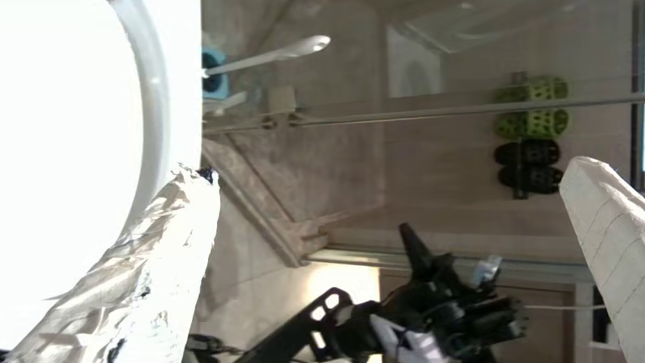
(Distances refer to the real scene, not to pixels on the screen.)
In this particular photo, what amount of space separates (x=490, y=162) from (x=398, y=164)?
1.215 ft

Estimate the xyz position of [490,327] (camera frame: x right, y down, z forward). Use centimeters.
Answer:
(22.1, 19.2, 57.3)

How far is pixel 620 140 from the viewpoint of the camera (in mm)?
1394

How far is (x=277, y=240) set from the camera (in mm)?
1266

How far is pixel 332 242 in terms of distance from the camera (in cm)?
145.3

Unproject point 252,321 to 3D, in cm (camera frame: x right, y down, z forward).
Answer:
(-18.2, 37.2, 119.8)

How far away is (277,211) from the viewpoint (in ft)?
4.233

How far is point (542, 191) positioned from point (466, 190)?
26.9cm

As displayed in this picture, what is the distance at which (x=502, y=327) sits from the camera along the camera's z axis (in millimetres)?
567

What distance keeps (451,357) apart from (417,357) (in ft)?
0.165

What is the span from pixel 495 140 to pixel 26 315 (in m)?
1.521

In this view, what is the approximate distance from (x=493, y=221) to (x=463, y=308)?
3.618 ft

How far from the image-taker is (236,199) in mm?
1168

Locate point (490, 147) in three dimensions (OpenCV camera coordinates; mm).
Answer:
(619, -123, 1627)

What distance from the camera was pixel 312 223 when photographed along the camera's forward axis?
1.407 metres

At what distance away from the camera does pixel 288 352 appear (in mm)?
652

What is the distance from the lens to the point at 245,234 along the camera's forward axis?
4.019 ft
